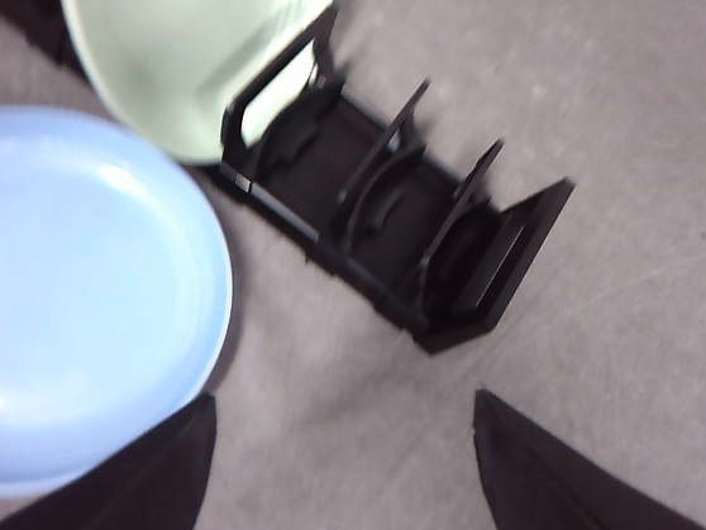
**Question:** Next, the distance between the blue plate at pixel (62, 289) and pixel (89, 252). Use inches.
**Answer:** 1.0 in

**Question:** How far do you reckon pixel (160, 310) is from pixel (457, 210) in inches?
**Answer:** 7.1 in

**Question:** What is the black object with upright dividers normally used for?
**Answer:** Holding items upright, such as dishes

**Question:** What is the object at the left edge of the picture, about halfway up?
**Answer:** It is a light blue plate.

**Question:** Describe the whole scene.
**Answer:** A black rack with upright dividers sits on a plain grey surface, near the top middle of the view. A light blue plate lies at the left and a pale green dish is at the top left, both partly cut off by the frame. Two dark gripper fingers reach in from the bottom, and the image is a little blurry.

